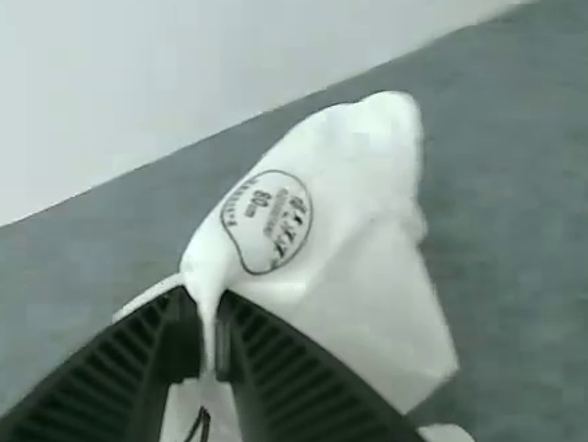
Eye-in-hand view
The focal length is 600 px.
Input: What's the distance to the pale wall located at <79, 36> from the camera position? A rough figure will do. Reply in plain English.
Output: It's about 39 centimetres away.
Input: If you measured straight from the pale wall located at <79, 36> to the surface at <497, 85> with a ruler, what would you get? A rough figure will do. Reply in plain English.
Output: I'd say 31 centimetres.
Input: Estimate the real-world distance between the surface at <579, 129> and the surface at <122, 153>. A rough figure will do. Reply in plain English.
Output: My estimate is 34 centimetres.
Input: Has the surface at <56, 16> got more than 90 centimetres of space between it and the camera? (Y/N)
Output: N
